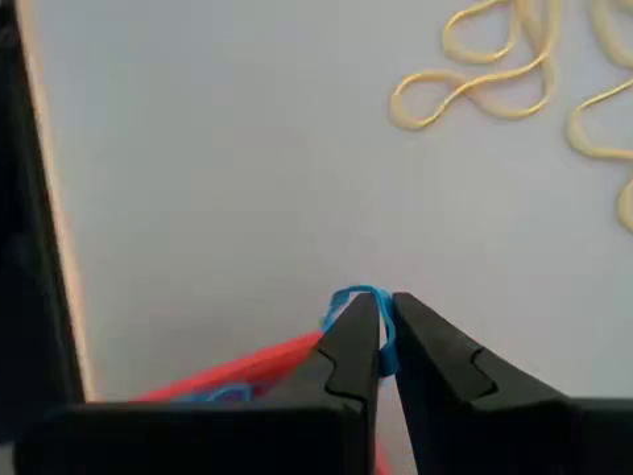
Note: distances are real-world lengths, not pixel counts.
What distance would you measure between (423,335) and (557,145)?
179 mm

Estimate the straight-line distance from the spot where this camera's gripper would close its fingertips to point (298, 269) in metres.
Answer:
0.14

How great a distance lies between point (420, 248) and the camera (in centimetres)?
22.4

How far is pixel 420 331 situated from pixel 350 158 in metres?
0.17

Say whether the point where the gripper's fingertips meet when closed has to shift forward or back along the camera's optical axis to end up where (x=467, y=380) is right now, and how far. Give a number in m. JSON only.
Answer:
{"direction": "back", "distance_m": 0.045}

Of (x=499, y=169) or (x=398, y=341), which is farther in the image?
(x=499, y=169)

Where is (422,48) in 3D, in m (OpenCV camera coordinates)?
(0.059, -0.105, 0.235)

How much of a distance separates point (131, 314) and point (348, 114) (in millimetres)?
176

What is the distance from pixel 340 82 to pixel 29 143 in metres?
0.21

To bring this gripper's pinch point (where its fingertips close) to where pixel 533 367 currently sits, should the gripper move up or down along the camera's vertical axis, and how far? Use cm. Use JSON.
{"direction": "down", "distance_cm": 4.5}

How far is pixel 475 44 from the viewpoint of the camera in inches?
8.98

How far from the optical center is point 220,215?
10.11 inches

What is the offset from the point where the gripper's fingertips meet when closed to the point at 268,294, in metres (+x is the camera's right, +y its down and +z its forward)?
(-0.045, 0.013, 0.136)

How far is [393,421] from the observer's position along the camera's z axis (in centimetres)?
21.6

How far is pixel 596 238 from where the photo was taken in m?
0.20

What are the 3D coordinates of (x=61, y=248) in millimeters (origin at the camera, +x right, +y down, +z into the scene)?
(-162, 7, 284)

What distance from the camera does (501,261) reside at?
21.2 centimetres

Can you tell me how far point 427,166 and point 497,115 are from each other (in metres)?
0.04

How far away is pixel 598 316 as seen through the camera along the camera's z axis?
0.649 ft

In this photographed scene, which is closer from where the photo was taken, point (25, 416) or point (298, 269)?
point (298, 269)

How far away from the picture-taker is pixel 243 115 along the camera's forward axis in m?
0.26

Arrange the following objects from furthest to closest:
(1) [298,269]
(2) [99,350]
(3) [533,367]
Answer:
(2) [99,350], (1) [298,269], (3) [533,367]

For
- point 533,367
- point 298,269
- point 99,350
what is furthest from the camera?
point 99,350

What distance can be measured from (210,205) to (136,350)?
0.10 m

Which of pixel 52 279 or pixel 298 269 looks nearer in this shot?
pixel 298 269

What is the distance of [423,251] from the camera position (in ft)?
0.73

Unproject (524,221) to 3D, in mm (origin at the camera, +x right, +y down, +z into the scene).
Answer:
(106, -8, 212)
